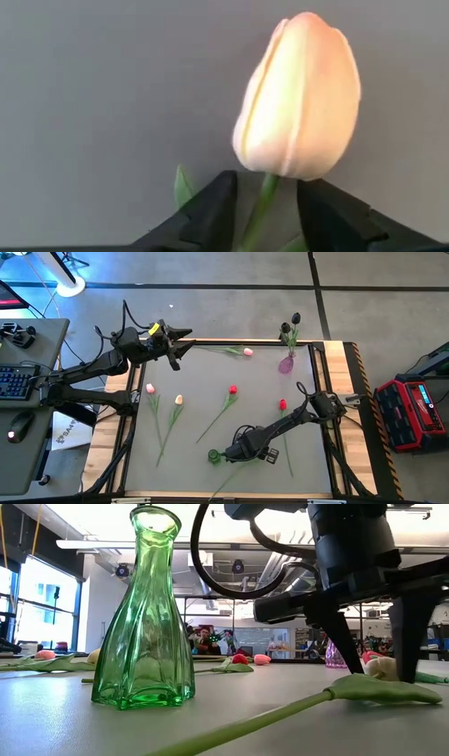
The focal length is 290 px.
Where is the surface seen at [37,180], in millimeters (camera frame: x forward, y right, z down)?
(93, -57, 17)

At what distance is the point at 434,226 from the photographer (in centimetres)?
11.7

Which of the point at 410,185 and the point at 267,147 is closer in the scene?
the point at 267,147

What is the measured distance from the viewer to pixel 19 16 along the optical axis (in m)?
0.081

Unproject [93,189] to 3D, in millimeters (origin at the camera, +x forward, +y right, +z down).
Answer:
(96, -42, 20)

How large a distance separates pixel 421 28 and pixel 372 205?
0.067m

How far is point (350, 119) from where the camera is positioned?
82mm

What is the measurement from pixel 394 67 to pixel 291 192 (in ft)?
0.182

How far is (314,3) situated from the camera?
0.089 m

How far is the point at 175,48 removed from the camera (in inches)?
3.46

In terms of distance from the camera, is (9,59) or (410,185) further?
(410,185)

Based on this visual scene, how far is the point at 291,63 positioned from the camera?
0.077m

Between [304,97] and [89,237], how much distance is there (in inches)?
3.30

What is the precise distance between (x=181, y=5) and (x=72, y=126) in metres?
0.048

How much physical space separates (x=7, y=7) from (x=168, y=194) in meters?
0.069

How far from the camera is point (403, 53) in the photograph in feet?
0.315

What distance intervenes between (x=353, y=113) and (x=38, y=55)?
0.294 ft

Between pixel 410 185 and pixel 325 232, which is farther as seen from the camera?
pixel 410 185

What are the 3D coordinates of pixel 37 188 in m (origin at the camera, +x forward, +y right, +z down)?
(0.094, -0.058, 0.019)

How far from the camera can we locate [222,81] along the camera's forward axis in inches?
3.63

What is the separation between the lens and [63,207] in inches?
3.79
